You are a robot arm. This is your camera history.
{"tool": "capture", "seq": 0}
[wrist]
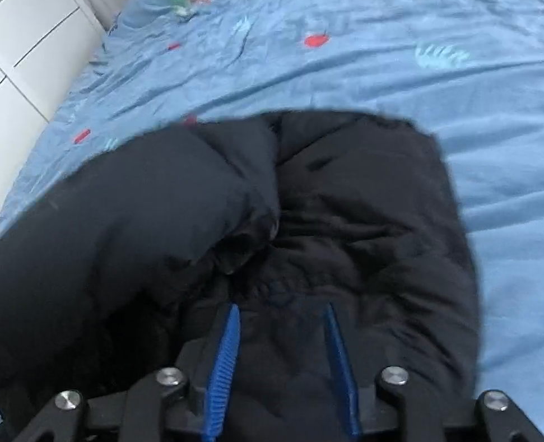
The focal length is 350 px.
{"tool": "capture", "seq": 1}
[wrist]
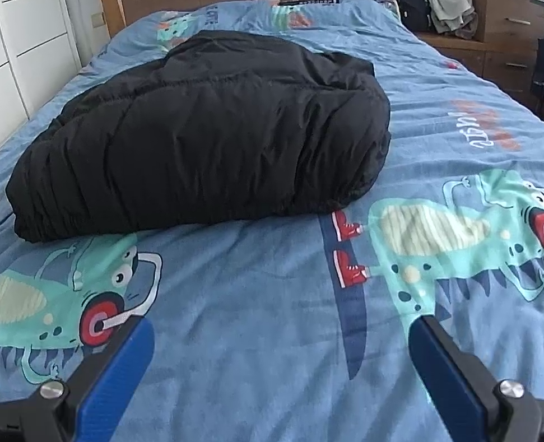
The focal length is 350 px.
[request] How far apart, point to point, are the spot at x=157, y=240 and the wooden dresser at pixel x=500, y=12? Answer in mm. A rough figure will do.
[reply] Estimated: 1933 mm.
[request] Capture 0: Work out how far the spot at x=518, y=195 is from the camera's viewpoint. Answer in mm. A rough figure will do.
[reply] It's roughly 241 mm from the lens.
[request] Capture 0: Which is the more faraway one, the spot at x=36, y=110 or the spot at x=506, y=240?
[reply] The spot at x=36, y=110 sits farther back.
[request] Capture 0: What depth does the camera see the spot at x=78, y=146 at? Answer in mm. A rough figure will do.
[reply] Approximately 644 mm.
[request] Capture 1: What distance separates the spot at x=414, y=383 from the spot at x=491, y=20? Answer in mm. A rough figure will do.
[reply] Close to 1883 mm.
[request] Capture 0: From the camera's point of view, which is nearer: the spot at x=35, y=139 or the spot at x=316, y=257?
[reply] Should be the spot at x=316, y=257.
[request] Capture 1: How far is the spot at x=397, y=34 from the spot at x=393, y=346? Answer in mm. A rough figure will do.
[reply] About 1302 mm.
